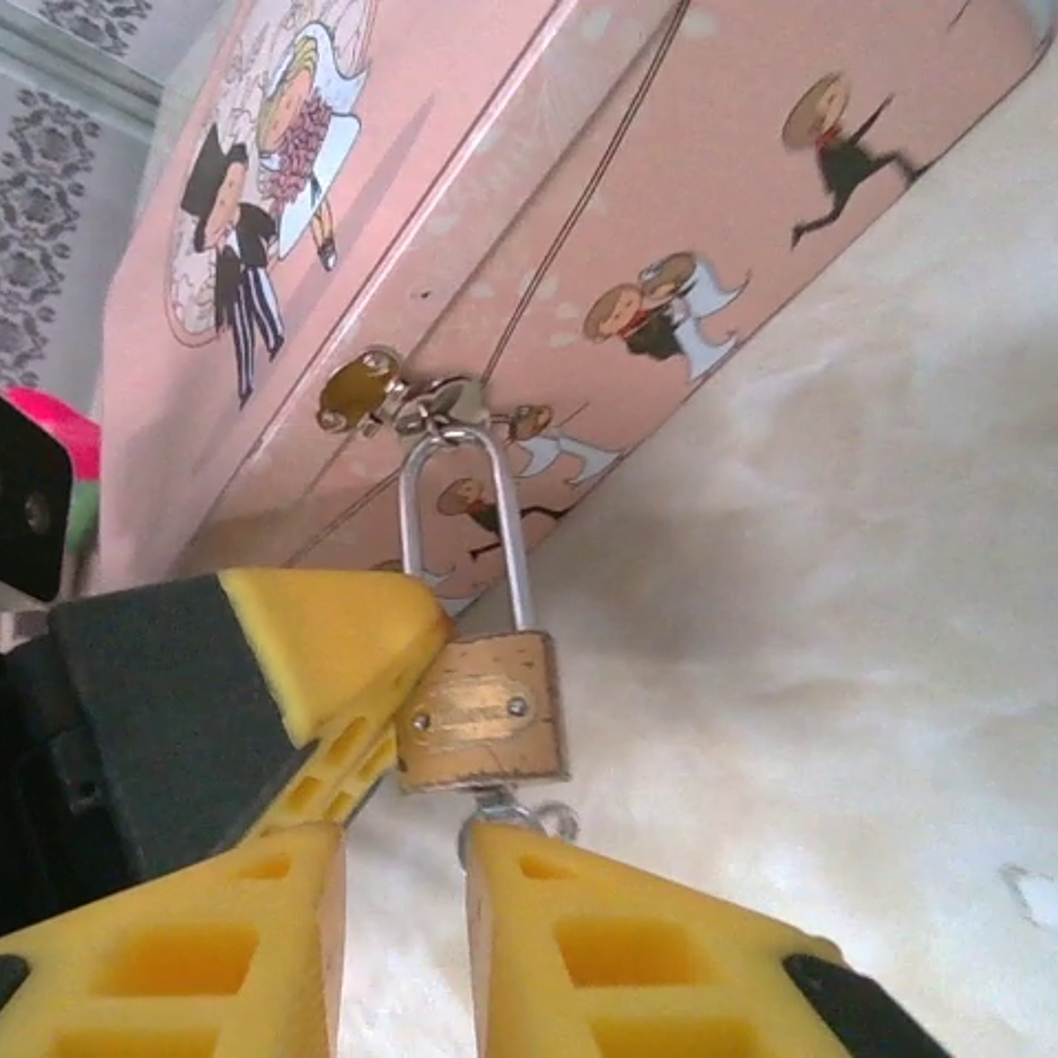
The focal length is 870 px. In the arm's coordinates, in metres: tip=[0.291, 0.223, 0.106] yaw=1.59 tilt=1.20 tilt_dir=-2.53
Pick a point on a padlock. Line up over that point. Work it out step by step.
Padlock: at (481, 721)
Spot straight below the gripper: (876, 885)
Error right in the image ≈ -0.033 m
Error up in the image ≈ 0.028 m
Image right, in the arm's axes = (cos(yaw), sin(yaw)) = (cos(1.59), sin(1.59)) = (-0.019, 1.000)
Image up, in the arm's axes = (-sin(yaw), cos(yaw)) = (-1.000, -0.019)
Move = error right × image right + error up × image up = -0.033 × (-0.019, 1.000) + 0.028 × (-1.000, -0.019) = (-0.027, -0.034) m
New position = tip + move = (0.291, 0.223) + (-0.027, -0.034) = (0.264, 0.189) m
Distance to move = √((-0.027)² + (-0.034)²) = 0.043 m
Lined up to begin with (within 0.02 m)? 0.043 ≥ 0.02, so no
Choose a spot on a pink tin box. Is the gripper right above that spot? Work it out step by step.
Pink tin box: at (549, 199)
Spot straight below the gripper: (876, 885)
Error right in the image ≈ 0.006 m, after correcting for the viewing angle (in raw pixels, the point is left of the landing spot)
Error up in the image ≈ 0.107 m
Image right, in the arm's axes = (cos(yaw), sin(yaw)) = (cos(1.59), sin(1.59)) = (-0.019, 1.000)
Image up, in the arm's axes = (-sin(yaw), cos(yaw)) = (-1.000, -0.019)
Move = error right × image right + error up × image up = 0.006 × (-0.019, 1.000) + 0.107 × (-1.000, -0.019) = (-0.107, 0.004) m
New position = tip + move = (0.291, 0.223) + (-0.107, 0.004) = (0.184, 0.227) m
Distance to move = √((-0.107)² + 0.004²) = 0.107 m
Lined up (within 0.02 m)? 0.107 ≥ 0.02, so no
